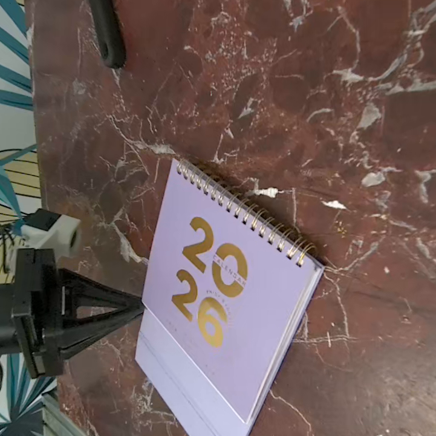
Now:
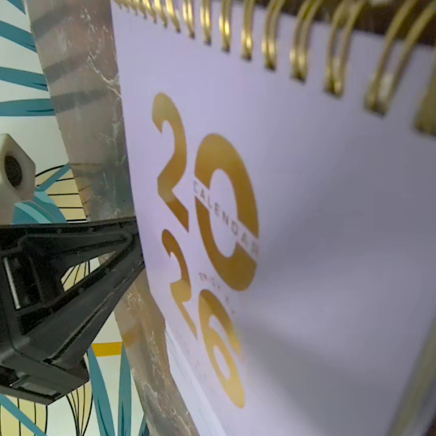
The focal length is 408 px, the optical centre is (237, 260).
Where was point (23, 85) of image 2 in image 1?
[4, 79]
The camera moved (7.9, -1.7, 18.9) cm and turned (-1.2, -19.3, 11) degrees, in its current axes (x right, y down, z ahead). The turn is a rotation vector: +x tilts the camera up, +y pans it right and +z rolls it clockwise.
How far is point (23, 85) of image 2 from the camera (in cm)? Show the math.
Same point in image 1: (4, 79)
Lens distortion: small, but non-square pixels can throw off triangulation
Depth ≈ 46.6 cm
